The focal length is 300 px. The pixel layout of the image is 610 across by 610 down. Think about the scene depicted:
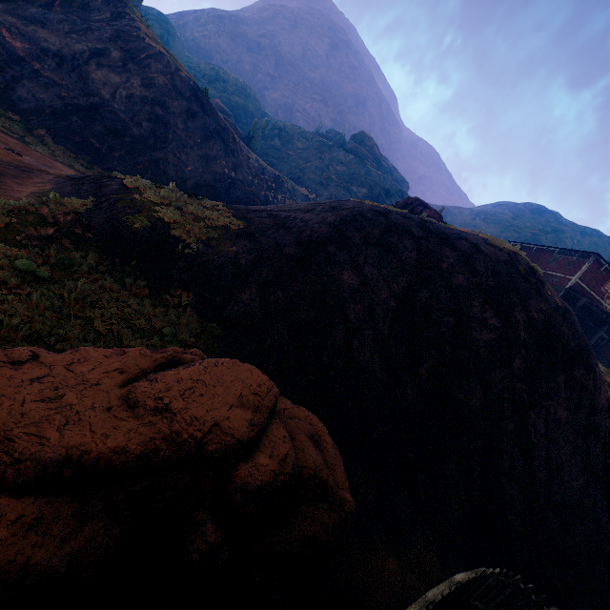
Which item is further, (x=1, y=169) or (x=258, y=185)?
(x=258, y=185)

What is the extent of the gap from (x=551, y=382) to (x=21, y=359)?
39.4 feet

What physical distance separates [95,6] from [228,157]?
49.2 feet

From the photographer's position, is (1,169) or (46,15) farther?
(46,15)

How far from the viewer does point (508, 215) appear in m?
64.6

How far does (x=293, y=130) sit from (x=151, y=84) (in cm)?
3838

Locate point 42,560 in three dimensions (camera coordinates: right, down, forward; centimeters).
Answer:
(-168, 163, 195)

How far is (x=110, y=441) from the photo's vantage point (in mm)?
2529

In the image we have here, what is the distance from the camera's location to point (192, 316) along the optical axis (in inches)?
360

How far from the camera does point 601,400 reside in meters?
9.15

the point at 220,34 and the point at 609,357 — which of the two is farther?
the point at 220,34

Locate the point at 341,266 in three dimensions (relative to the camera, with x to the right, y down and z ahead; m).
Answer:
(1.40, -1.47, 11.65)

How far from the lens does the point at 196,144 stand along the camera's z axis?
25531mm

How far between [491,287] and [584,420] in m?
4.68

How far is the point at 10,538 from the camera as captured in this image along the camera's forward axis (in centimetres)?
190

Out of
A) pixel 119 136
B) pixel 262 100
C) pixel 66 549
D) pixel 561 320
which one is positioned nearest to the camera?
pixel 66 549

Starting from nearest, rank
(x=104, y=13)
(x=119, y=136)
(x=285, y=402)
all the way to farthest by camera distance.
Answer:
(x=285, y=402)
(x=119, y=136)
(x=104, y=13)

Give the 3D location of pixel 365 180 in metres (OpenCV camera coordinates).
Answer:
(10.10, -20.76, 50.91)

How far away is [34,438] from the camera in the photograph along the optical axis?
232 cm

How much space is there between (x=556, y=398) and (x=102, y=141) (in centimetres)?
2698

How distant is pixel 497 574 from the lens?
551 centimetres

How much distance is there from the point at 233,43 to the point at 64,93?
76.5 m

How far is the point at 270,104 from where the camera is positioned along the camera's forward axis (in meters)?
74.2
